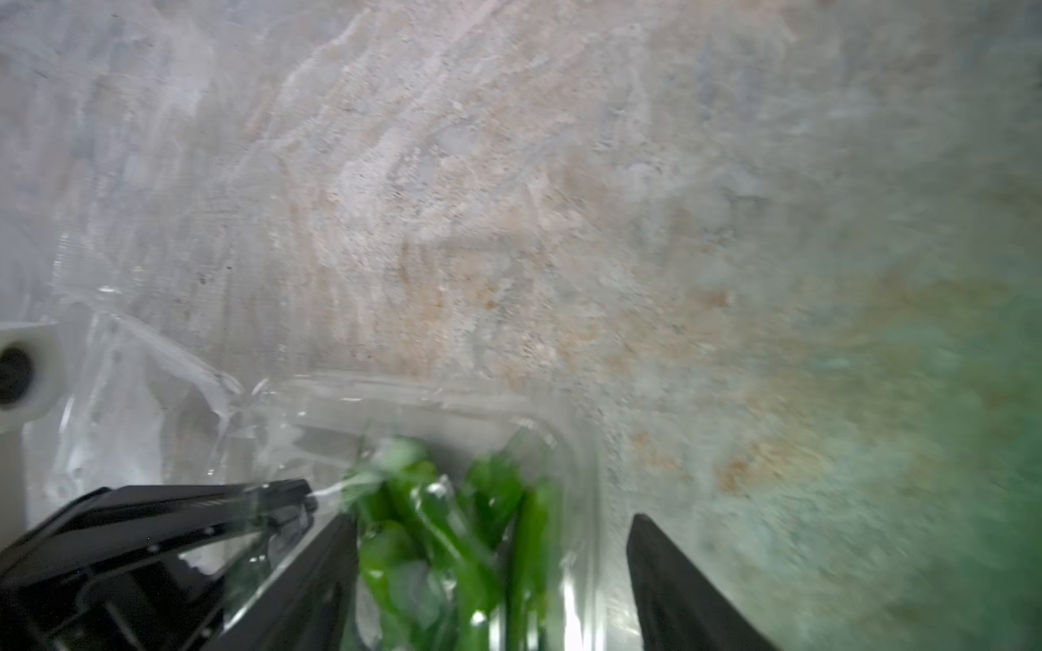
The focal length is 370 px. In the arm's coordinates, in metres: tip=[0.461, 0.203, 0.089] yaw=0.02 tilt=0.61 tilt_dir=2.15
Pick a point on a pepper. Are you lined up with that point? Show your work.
Pepper: at (537, 613)
Spot straight below the gripper: (561, 455)
Offset right in the image ≈ -0.001 m
Offset up in the image ≈ -0.043 m
Image right, in the arm's axes = (cos(yaw), sin(yaw)) = (cos(0.02), sin(0.02)) = (1.000, 0.020)
Image up, in the arm's axes = (-sin(yaw), cos(yaw)) = (-0.020, 1.000)
Move = offset right · image right + offset up · image up = -0.001 · (1.000, 0.020) + (-0.043) · (-0.020, 1.000) = (0.000, -0.043) m
Goal = tip + move = (0.461, 0.203) + (0.000, -0.043) = (0.461, 0.160) m
Distance to move = √(0.000² + (-0.043)²) = 0.043 m
Lined up (within 0.02 m)? 0.043 ≥ 0.02, so no
